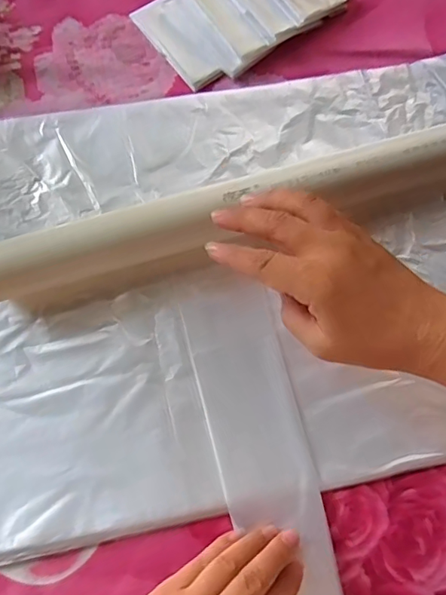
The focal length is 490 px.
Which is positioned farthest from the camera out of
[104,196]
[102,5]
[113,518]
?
[102,5]

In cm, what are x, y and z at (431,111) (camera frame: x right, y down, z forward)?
(16.6, -14.8, 39.7)

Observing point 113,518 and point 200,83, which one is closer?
point 113,518

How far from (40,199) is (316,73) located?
0.244m

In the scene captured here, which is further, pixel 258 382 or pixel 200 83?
pixel 200 83

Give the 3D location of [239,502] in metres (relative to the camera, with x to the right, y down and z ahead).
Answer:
(0.011, 0.136, 0.323)

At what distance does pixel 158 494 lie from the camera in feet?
1.064

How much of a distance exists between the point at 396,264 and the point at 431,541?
0.631ft

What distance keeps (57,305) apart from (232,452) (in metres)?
0.160

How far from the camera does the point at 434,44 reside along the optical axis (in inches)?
16.58

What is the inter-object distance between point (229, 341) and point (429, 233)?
173 mm

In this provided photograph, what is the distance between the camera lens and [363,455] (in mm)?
338

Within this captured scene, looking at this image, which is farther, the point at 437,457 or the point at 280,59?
the point at 280,59

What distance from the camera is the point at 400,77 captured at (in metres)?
0.407

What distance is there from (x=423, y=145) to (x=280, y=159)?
0.338ft

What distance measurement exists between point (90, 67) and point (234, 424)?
30.3 cm

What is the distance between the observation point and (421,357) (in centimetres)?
26.7

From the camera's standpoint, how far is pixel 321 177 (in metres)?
0.338

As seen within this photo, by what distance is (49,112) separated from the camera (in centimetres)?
38.9

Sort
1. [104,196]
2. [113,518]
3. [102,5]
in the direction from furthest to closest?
[102,5] → [104,196] → [113,518]

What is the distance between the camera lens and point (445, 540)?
329 mm

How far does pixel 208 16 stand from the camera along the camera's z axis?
0.401 metres

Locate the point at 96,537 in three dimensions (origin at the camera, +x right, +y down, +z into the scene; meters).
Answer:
(-0.083, 0.156, 0.317)
